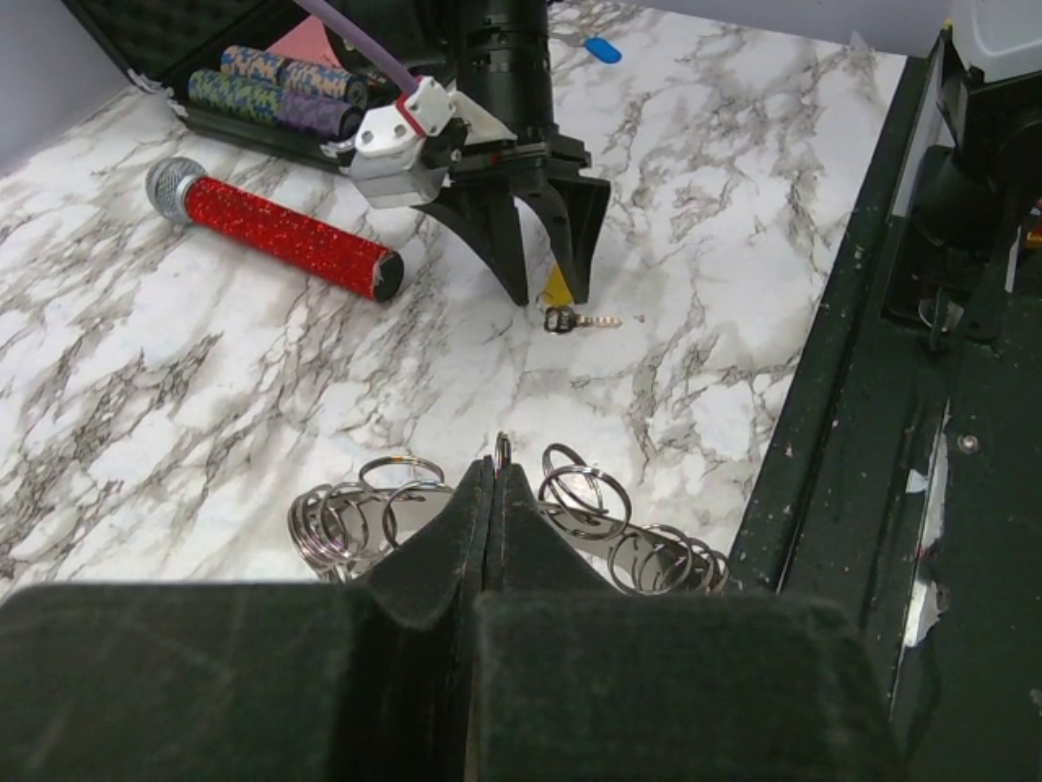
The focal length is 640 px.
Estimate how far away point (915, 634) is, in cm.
32.0
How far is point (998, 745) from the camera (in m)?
0.293
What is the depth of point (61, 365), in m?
0.453
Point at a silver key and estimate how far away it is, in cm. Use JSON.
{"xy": [562, 318], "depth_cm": 45.0}
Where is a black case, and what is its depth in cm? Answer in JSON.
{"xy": [160, 41], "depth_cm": 58.3}
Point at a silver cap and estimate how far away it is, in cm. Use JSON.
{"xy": [168, 180], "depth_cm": 49.1}
